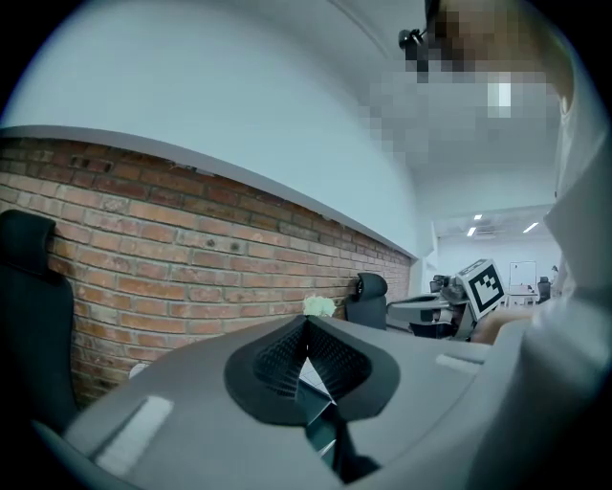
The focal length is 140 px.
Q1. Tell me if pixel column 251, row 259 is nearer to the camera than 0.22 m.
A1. No.

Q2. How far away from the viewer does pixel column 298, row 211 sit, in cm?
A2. Approximately 67.3 cm.

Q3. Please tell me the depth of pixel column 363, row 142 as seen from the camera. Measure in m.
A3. That's 0.909 m.

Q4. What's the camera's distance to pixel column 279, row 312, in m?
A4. It's about 0.584 m away.

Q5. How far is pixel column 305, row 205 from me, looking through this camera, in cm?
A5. Looks like 61.6 cm.

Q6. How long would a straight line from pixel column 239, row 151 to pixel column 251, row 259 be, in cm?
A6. approx 37.2 cm

